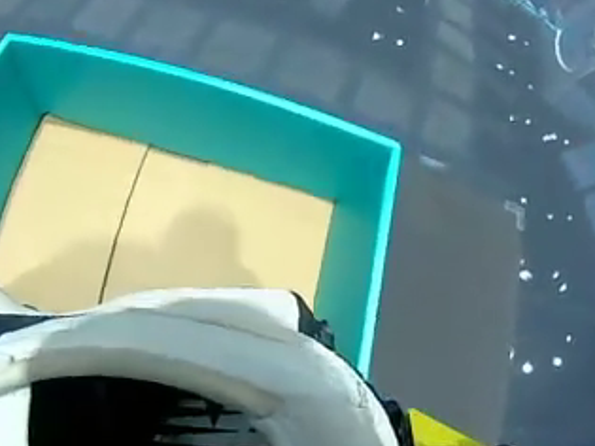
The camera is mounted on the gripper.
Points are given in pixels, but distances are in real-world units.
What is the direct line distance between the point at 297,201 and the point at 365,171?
About 0.095 meters apart.

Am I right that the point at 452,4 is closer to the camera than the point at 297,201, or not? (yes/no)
no

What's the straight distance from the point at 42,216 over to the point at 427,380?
Just about 0.459 meters.

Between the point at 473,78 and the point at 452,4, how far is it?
It's about 0.177 meters.

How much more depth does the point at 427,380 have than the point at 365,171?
It's 0.056 meters farther away.

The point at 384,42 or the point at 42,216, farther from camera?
The point at 384,42, it's more distant.

